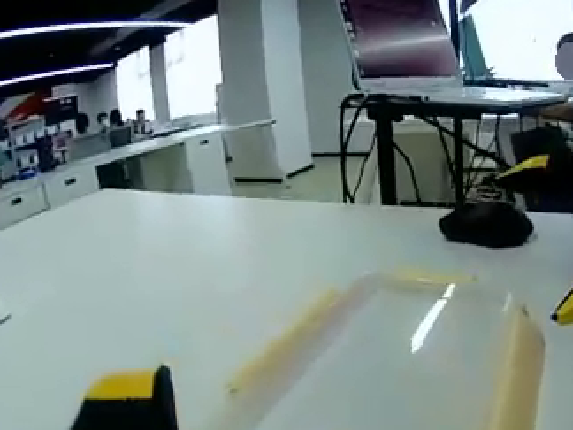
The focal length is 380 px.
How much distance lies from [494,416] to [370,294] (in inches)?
6.32

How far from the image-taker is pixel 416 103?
480 millimetres

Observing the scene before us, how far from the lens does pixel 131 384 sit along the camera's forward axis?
90mm

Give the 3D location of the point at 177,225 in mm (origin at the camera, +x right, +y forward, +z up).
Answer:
(-173, 573, -18)

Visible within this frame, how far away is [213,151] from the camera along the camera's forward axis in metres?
2.999

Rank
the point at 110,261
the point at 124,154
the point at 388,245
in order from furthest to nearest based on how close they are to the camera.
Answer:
the point at 124,154 > the point at 110,261 > the point at 388,245

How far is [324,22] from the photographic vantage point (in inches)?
178.60

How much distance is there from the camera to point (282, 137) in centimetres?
412.2

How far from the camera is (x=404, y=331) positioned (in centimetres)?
23.5

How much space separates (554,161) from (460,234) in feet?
0.454

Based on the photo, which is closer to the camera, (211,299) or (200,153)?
(211,299)

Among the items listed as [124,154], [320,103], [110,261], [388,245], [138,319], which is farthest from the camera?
[320,103]

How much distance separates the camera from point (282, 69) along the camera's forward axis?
4.015 m

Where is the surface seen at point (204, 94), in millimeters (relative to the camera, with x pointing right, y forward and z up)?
(-1286, 5258, 1721)

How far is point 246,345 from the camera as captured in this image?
0.260 m

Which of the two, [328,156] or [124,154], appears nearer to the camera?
[124,154]

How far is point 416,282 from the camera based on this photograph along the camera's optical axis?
0.281 metres

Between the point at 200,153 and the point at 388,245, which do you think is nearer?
the point at 388,245

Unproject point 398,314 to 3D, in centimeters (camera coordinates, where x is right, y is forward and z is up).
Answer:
(7.9, 25.6, -7.3)

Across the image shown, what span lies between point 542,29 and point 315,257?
14.742 ft

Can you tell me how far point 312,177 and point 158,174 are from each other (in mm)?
1721

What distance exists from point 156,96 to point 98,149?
8.216 ft

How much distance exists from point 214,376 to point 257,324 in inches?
2.47
